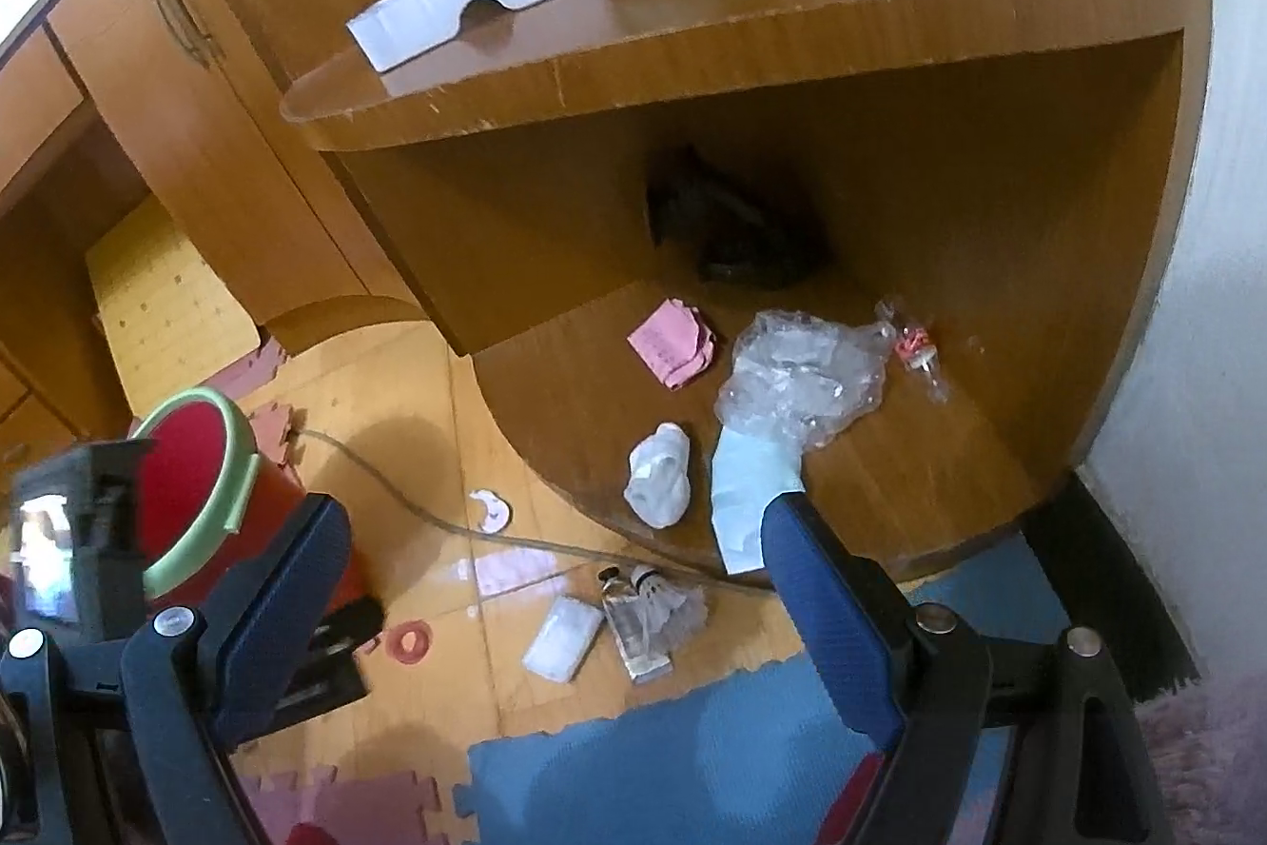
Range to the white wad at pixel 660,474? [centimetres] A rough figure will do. 40cm.
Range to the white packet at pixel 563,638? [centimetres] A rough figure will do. 48cm.
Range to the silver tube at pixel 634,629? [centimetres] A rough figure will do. 46cm.
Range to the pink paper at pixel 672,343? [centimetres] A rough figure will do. 50cm.
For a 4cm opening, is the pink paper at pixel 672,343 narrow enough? No.
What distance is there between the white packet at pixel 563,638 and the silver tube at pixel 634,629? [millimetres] 65mm.
